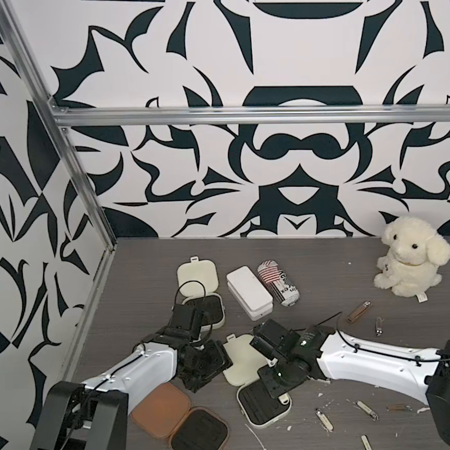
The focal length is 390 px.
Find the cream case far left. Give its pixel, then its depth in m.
(198, 278), 1.113 m
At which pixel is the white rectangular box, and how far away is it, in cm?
(242, 281), 106.4 cm
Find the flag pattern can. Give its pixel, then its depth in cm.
(270, 272), 110.3 cm
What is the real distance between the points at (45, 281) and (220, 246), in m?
0.494
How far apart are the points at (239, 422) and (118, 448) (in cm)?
43.3
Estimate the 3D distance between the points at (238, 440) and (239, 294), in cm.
36.3
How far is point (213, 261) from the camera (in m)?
1.126
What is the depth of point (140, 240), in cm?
124.2
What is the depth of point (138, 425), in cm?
83.4
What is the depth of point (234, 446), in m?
0.847
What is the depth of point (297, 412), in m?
0.885
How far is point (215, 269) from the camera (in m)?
1.113
